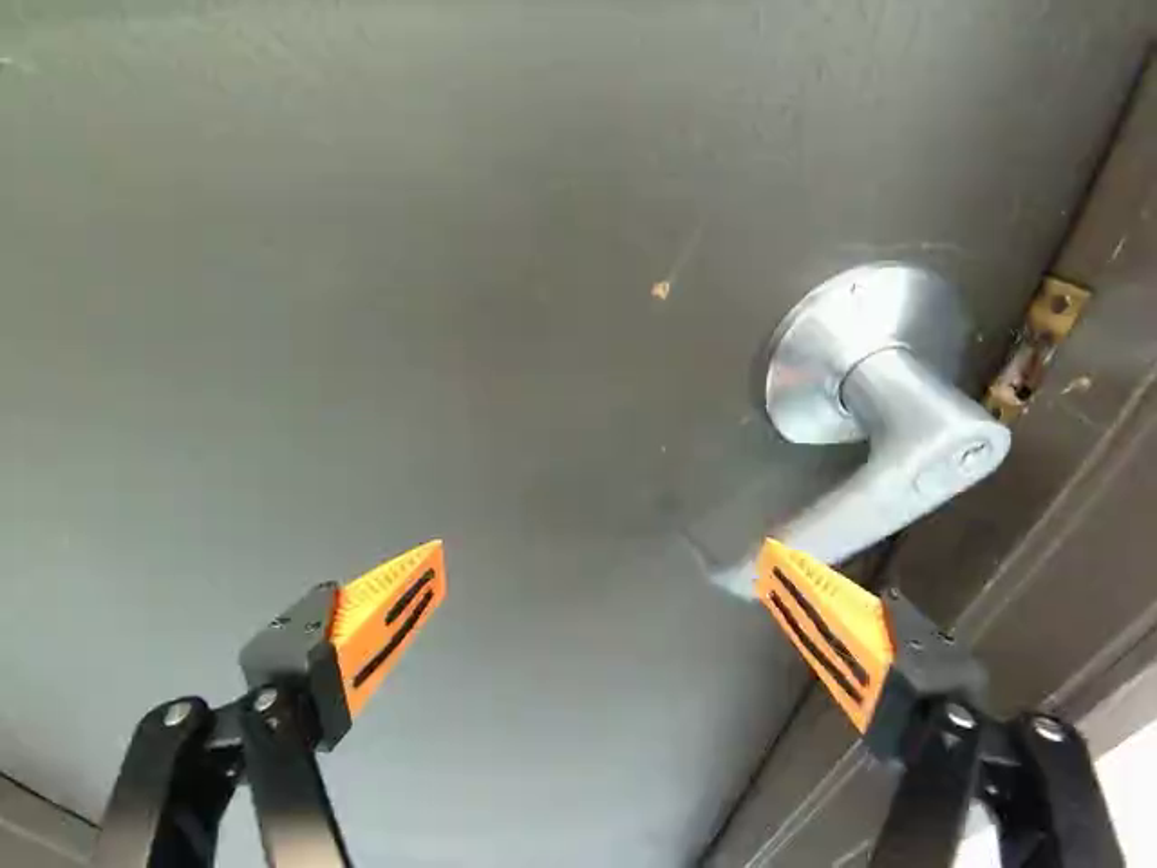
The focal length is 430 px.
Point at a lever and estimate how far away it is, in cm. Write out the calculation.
Position in the image: (865, 357)
Endpoints: (816, 288), (904, 525)
Size in pixels = √((904 - 816)² + (525 - 288)²) = 253 px
Actual size ≈ 9.4 cm
Distance from the camera = focal length · actual size / size in pixels = 430 · 9.4 / 253 = 16.0 cm
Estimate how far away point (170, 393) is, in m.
0.181
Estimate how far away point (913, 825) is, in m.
0.079
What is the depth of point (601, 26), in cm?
11.7
